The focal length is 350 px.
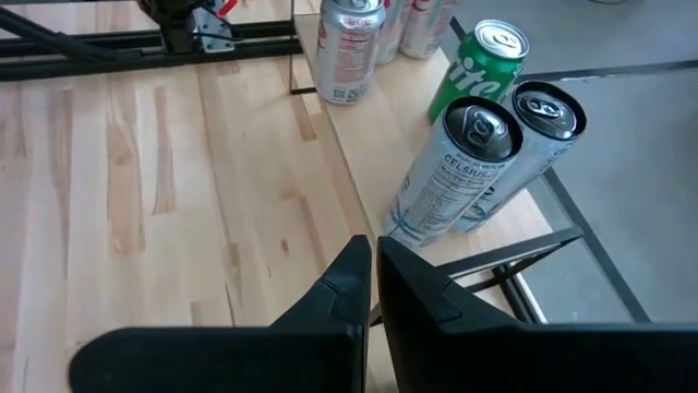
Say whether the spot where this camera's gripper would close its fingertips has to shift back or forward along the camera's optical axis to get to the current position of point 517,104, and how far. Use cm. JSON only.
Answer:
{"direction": "forward", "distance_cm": 13.3}

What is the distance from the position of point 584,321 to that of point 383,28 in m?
1.466

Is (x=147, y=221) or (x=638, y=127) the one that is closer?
(x=147, y=221)

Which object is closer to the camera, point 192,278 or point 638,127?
point 192,278

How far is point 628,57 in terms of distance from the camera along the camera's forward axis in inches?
90.07

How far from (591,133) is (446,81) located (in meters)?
1.943

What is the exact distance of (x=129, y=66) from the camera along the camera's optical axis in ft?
1.901

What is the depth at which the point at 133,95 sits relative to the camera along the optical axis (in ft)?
1.850

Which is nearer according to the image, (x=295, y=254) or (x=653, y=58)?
(x=295, y=254)

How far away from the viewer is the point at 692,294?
58.25 inches

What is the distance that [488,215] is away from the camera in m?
0.327

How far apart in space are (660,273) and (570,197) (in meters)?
0.465

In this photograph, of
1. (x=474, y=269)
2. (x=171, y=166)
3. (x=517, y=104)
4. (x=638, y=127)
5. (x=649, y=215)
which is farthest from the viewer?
(x=638, y=127)

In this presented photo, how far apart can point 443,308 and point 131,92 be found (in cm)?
64.6

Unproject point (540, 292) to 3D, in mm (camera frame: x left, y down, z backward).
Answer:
(-770, 396, -1396)

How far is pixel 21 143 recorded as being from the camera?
19.44 inches

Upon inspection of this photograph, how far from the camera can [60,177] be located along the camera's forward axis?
0.478m

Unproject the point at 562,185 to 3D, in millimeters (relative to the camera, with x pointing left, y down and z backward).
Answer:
(-1033, -34, -1685)

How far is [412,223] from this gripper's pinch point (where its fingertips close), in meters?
0.199

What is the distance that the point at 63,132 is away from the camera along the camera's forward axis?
51.2cm

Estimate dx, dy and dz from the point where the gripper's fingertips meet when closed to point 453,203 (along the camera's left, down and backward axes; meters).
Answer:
(-0.069, -0.010, -0.154)

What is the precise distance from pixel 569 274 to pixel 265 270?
1452 mm

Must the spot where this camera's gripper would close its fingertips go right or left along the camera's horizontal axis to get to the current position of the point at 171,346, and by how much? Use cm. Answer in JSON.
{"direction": "left", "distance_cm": 2.8}

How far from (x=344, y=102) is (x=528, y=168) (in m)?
0.231

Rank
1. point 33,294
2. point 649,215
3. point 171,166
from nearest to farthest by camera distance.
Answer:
point 33,294 → point 171,166 → point 649,215

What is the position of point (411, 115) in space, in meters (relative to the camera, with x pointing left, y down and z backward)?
(-0.080, -0.094, -0.434)

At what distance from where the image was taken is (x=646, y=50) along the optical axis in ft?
7.715
